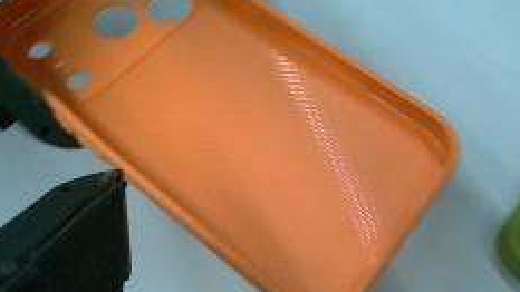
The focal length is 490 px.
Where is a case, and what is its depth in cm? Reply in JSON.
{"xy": [235, 134], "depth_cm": 15.8}
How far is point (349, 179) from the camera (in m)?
0.150
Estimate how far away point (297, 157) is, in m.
0.154
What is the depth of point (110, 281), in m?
0.079
